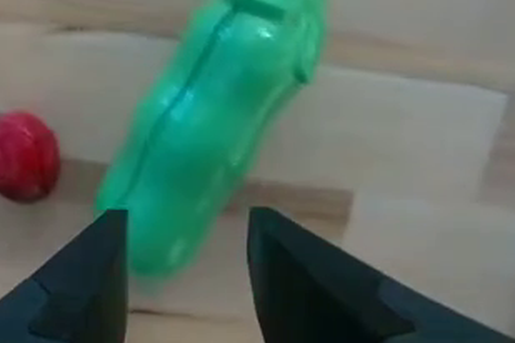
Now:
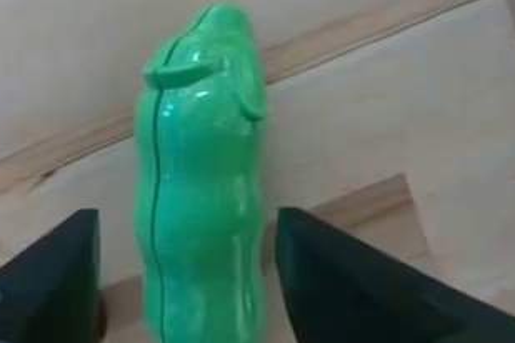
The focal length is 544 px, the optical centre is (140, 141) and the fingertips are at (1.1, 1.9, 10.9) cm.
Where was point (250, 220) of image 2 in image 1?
[236, 170]
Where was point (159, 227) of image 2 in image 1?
[163, 133]
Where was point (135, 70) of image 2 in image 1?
out of view
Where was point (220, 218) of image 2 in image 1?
[214, 156]
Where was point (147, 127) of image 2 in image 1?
[200, 38]
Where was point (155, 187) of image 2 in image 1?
[175, 98]
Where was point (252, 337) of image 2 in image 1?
[179, 263]
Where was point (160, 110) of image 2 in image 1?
[219, 29]
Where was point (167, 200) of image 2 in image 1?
[181, 116]
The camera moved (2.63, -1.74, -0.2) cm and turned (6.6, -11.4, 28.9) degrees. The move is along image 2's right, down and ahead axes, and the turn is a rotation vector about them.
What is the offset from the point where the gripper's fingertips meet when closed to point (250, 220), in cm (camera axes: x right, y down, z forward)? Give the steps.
Same point in image 1: (236, 170)
Lens distortion: small
Without the rotation = (236, 170) rotated by (-6.6, 11.4, -28.9) degrees = (368, 153)
Disparity in x = 368 - 250 = 118 px
Pixels from centre = 368 - 140 = 228 px
Depth = (focal length * move right - pixels from centre * move ahead) / disparity = (544 * 2.63 - 228 * (-0.2)) / 118 = (1430.72 - (-45.6)) / 118 = 1476.32 / 118 = 12.5 cm
Right of the camera = (x - centre x) * depth / focal length = (250 - 140) * 12.5 / 544 = 2.5 cm
Down from the camera = (y - centre y) * depth / focal length = (220 - 141) * 12.5 / 544 = 1.8 cm
From the fingertips = (right, down, depth) - fingertips = (2.5, 1.8, 12.5) - (1.1, 1.9, 10.9) = (1.4, -0.1, 1.6) cm
Would closing now pinch that exact spot? maybe
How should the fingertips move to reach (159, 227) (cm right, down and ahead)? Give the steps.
Same point in image 1: (163, 133)
Lens distortion: small
Without the rotation = (163, 133) rotated by (-6.6, 11.4, -28.9) degrees = (278, 156)
Disparity in x = 278 - 159 = 119 px
Pixels from centre = 278 - 140 = 138 px
Depth = (focal length * move right - pixels from centre * move ahead) / disparity = (544 * 2.63 - 138 * (-0.2)) / 119 = (1430.72 - (-27.6)) / 119 = 1458.32 / 119 = 12.3 cm
Right of the camera = (x - centre x) * depth / focal length = (159 - 140) * 12.3 / 544 = 0.4 cm
Down from the camera = (y - centre y) * depth / focal length = (227 - 141) * 12.3 / 544 = 1.9 cm
From the fingertips = (right, down, depth) - fingertips = (0.4, 1.9, 12.3) - (1.1, 1.9, 10.9) = (-0.7, 0.0, 1.4) cm
Would closing now pinch that exact spot? maybe
